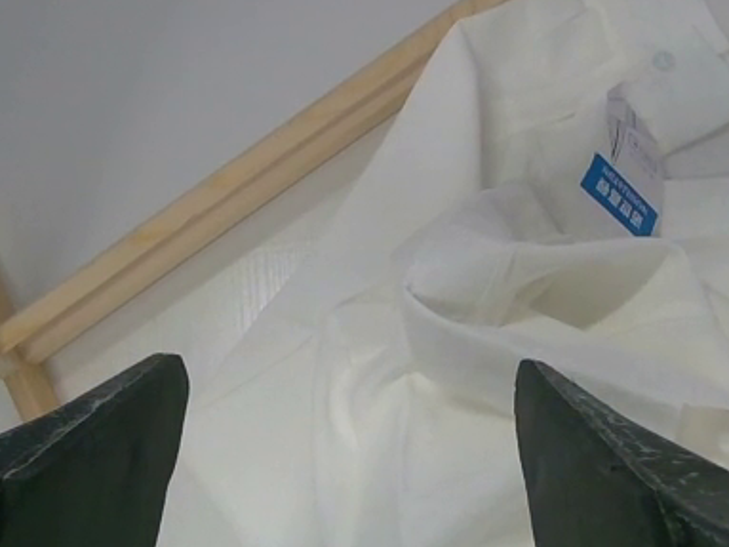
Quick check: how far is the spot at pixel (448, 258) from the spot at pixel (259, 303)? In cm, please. 14.2 cm
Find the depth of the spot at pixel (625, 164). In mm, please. 359 mm
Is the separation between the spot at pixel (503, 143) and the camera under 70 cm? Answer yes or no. yes
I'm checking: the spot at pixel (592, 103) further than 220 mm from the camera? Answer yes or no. yes
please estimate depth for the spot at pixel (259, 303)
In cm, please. 41.9 cm
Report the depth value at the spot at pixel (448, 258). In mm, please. 316 mm
